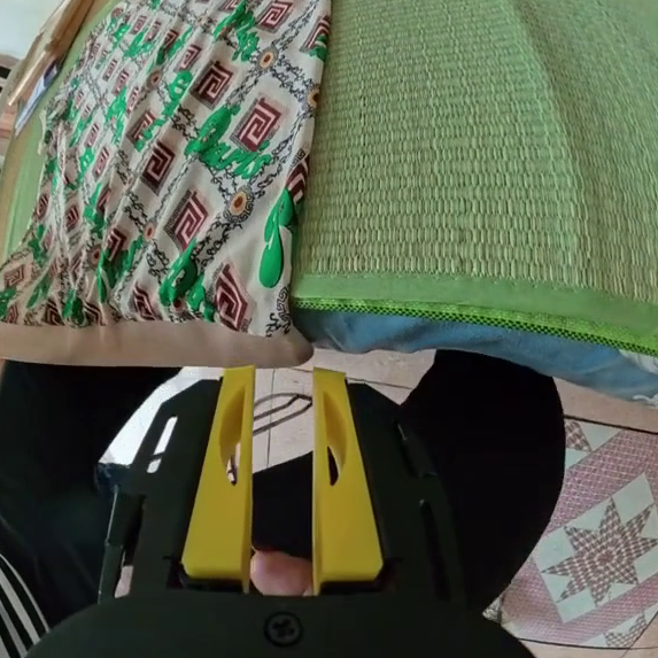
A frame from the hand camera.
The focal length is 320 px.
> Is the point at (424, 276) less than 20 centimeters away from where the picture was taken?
Yes
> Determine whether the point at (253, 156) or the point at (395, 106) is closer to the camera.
point at (395, 106)
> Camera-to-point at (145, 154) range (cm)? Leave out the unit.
25
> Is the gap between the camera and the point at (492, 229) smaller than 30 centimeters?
Yes
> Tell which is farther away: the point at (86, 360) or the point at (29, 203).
point at (29, 203)
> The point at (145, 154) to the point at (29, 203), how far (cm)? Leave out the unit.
46
